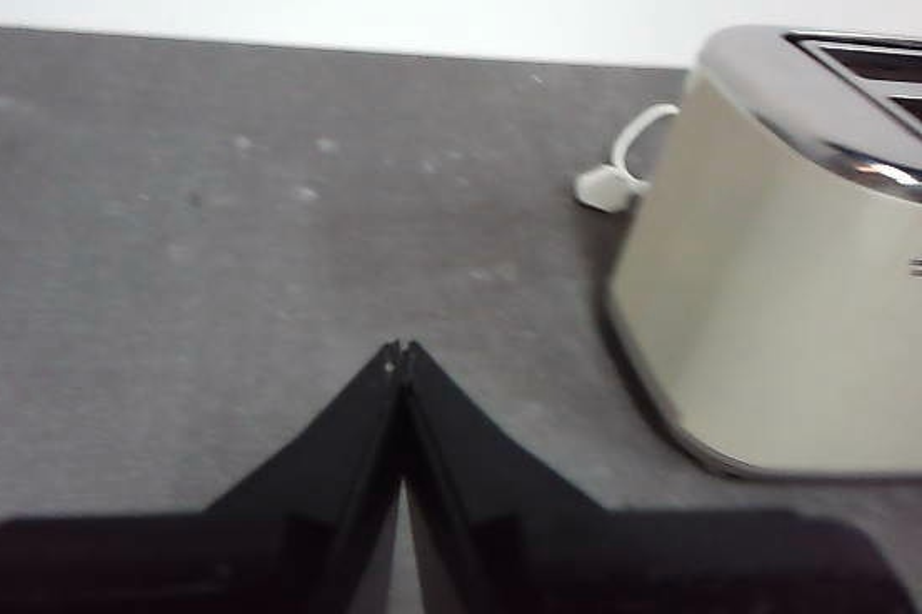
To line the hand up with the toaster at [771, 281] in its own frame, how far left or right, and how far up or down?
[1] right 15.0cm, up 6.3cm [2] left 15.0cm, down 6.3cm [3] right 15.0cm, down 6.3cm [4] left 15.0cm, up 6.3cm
3
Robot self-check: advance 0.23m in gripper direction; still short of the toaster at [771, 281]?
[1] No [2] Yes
1
